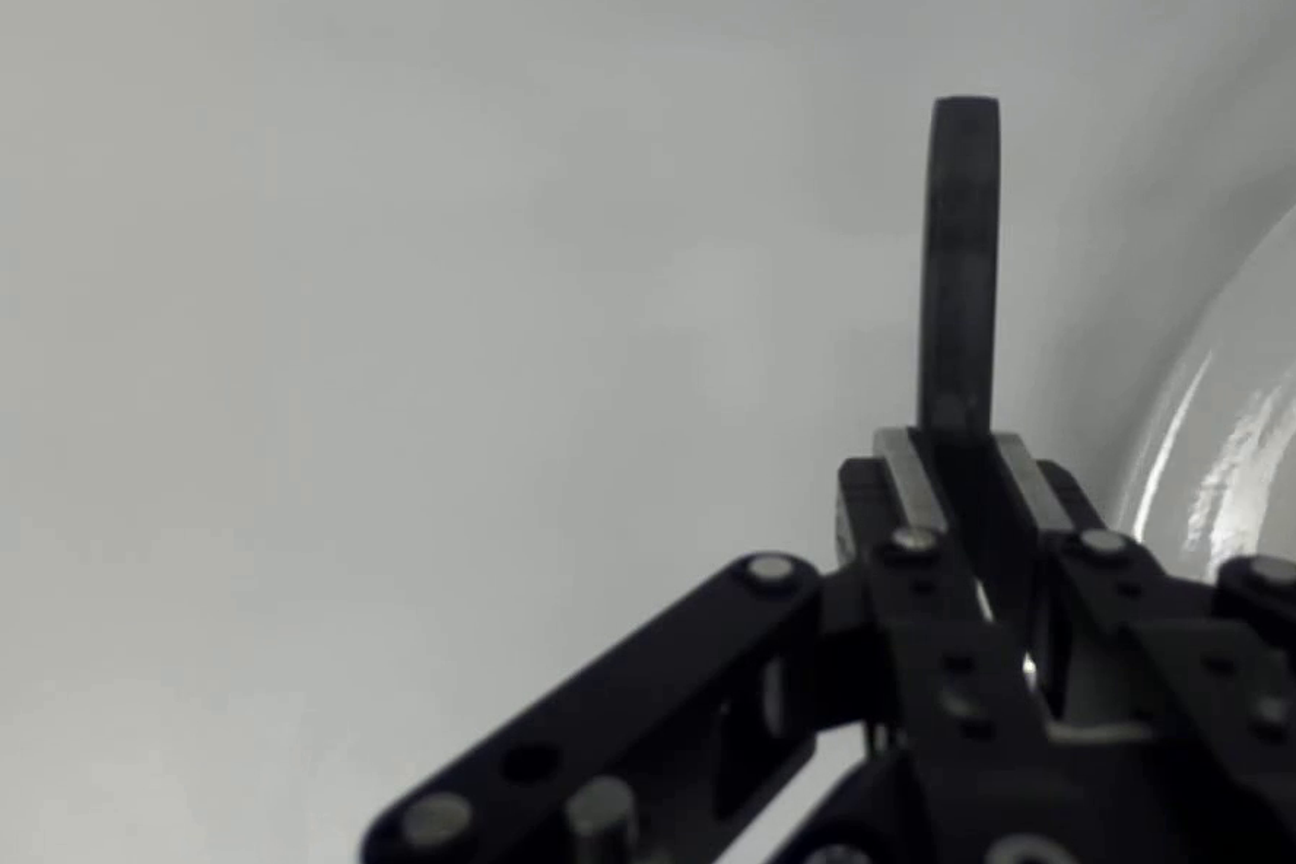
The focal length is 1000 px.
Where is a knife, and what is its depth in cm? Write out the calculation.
Position in the image: (962, 260)
Edges: (953, 444), (965, 97)
Size in the image = √((965 − 953)² + (444 − 97)²) = 347 px
Real size ≈ 5.6 cm
Distance from the camera = focal length × real size / size in the image = 1000 × 5.6 / 347 = 16.1 cm
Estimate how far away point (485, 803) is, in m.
0.083
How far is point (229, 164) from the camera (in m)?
0.220
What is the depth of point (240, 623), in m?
0.244
